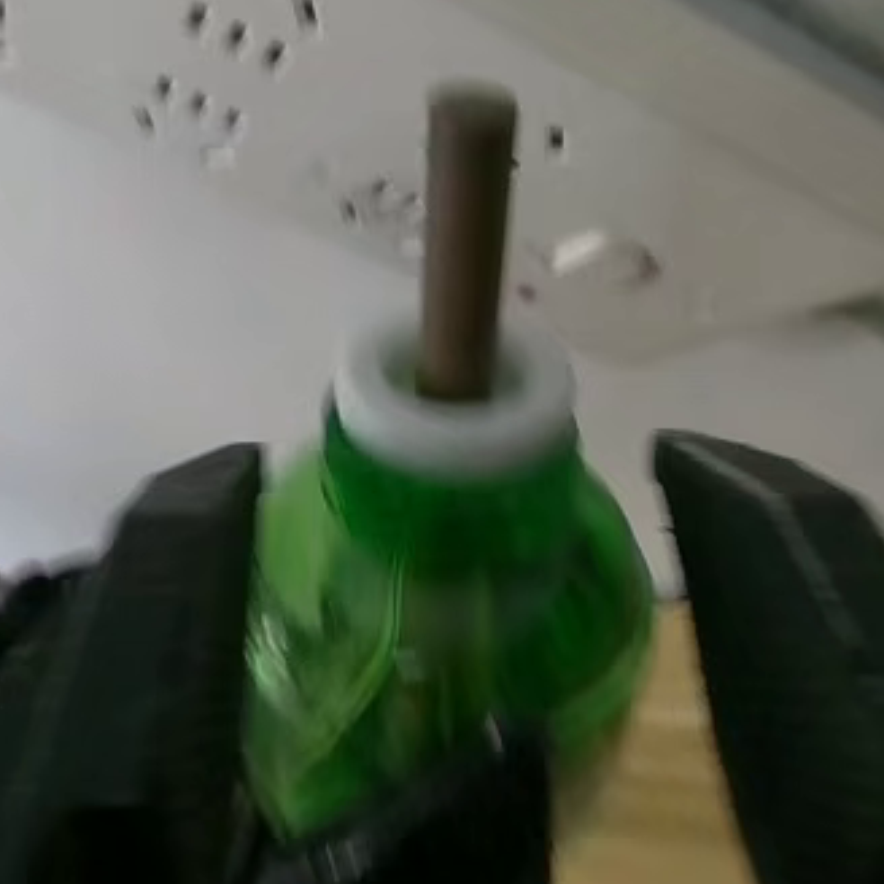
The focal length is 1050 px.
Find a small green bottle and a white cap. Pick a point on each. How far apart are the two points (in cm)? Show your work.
Small green bottle: at (454, 580), depth ≈ 9.4 cm
White cap: at (464, 443), depth ≈ 8.6 cm
Difference in the image plane ≈ 1.3 cm
Depth difference = 9.4 - 8.6 = 0.8 cm
Distance = √(difference in the image plane² + depth difference²) = √(1.3² + 0.8²) = 1.5 cm
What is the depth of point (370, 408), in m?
0.089
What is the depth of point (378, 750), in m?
0.103
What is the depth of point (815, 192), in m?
0.164
